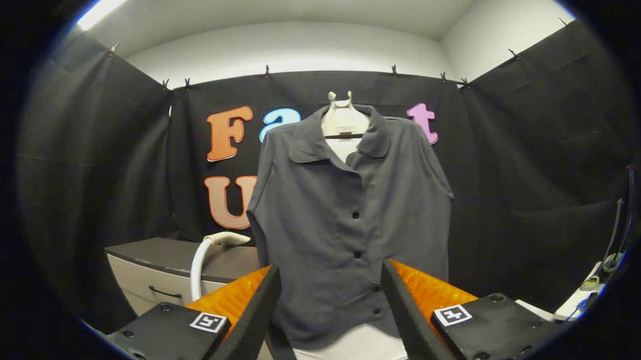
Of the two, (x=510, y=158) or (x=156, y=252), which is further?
(x=510, y=158)

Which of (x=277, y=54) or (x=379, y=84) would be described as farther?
(x=277, y=54)

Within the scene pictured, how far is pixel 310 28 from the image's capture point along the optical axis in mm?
1718

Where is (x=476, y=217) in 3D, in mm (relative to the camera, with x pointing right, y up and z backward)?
(931, -262, -1030)

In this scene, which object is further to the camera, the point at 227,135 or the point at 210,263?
the point at 227,135

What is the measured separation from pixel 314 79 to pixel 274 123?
41.5cm

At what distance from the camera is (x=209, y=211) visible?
3.643 ft

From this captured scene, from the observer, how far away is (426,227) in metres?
0.438

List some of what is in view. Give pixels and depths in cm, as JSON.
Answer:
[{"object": "dark grey short-sleeved button-up shirt", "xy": [349, 223], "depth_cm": 44.9}, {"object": "low grey desk", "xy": [165, 261], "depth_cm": 44.7}, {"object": "white ironing form", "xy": [344, 119], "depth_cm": 53.0}]

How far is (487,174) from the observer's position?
1023mm

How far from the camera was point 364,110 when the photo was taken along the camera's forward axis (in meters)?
0.532

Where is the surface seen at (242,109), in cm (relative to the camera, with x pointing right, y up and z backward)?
(-46.6, 47.6, -117.0)

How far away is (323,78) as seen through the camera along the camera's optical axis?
1.207 m

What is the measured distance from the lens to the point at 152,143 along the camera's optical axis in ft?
3.198

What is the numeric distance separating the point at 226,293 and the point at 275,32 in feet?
7.908

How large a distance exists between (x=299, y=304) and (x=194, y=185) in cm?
104.0

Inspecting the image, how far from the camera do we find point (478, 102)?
1.090 metres

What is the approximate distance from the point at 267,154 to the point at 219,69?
5.327 feet
